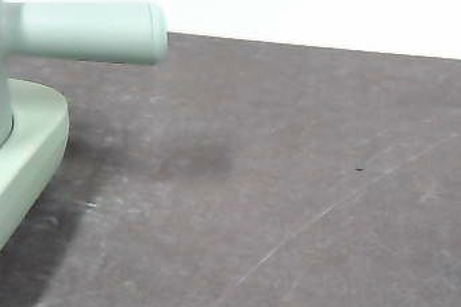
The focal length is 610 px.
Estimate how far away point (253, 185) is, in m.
0.42
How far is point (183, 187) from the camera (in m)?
0.41
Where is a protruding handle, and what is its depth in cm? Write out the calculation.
Pixel: (108, 31)
Edge pixels: (3, 33), (166, 33)
Apparent size = 166 - 3 = 163 px
Physical size: about 8.0 cm
Distance = focal length * physical size / apparent size = 610 * 8.0 / 163 = 29.9 cm
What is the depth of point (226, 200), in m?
0.40
